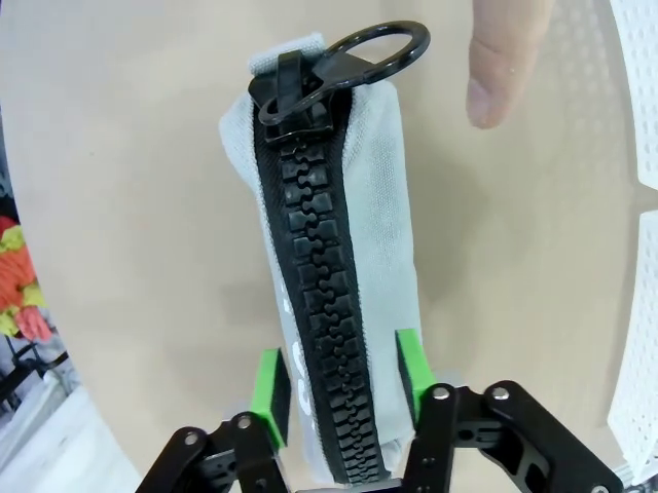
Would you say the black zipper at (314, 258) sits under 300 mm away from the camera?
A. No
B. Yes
B. Yes

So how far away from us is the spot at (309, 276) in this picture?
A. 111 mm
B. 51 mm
A. 111 mm

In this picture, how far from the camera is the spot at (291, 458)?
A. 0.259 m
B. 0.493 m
A. 0.259 m

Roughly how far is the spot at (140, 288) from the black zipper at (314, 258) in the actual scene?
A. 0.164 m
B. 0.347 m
A. 0.164 m

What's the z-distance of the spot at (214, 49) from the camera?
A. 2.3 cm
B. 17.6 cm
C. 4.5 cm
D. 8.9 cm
B. 17.6 cm

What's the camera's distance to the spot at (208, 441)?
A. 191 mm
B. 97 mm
B. 97 mm

